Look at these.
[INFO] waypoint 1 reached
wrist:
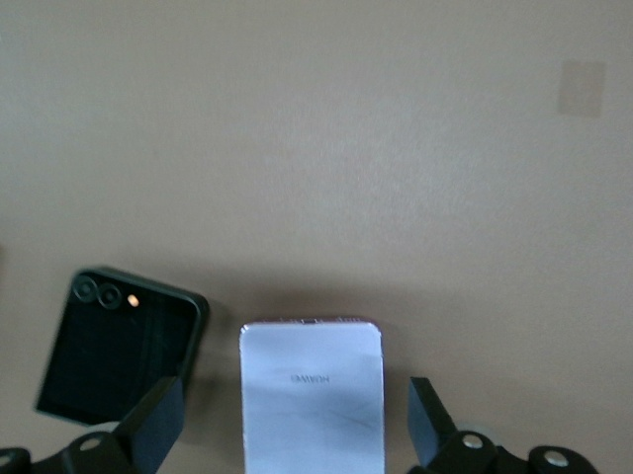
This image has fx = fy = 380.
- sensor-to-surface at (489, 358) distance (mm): 213
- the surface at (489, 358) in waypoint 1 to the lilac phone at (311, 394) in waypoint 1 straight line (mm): 101
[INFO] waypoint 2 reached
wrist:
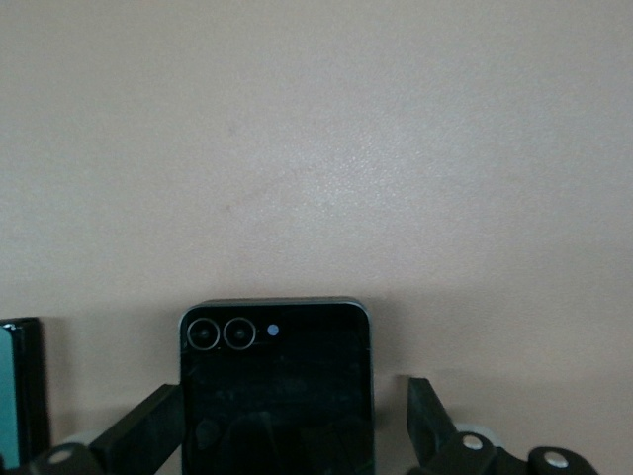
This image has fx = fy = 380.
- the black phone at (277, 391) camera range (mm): 139
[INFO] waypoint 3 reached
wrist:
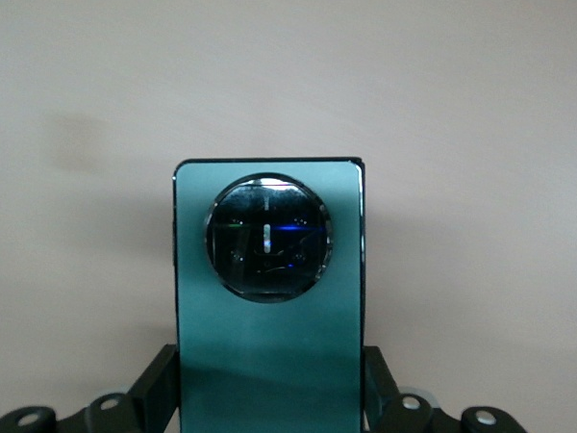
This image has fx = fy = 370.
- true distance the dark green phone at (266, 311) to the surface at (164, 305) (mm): 101
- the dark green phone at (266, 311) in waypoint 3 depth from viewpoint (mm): 133
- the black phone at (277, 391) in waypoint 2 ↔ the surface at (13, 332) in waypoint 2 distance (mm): 102
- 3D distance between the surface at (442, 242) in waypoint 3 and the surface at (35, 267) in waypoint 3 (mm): 228
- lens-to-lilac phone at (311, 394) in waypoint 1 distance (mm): 192
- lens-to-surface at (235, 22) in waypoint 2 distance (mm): 157
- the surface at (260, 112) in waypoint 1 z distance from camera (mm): 210
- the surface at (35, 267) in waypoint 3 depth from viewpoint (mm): 205
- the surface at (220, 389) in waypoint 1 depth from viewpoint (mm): 217
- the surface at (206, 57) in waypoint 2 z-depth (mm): 156
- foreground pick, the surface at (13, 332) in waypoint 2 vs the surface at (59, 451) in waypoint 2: surface at (59, 451) in waypoint 2
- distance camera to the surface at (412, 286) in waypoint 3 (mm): 215
